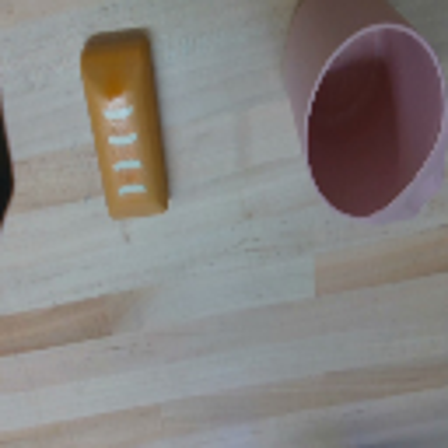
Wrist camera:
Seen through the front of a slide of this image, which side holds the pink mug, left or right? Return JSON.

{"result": "right"}

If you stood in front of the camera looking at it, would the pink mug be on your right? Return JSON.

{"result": "no"}

